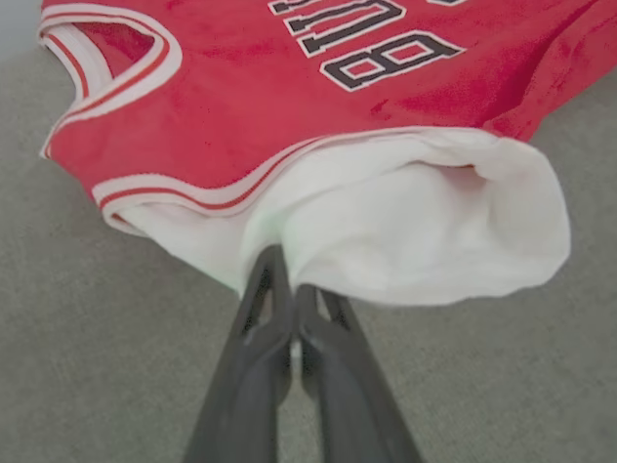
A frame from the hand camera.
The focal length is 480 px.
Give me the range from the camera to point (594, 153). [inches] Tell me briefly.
From the lens, point (594, 153) is about 9.8 inches away.
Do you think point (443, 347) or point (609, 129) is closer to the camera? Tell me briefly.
In the depth comparison of point (443, 347) and point (609, 129), the closer one is point (443, 347).
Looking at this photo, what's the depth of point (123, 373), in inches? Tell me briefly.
Point (123, 373) is at a depth of 8.7 inches.
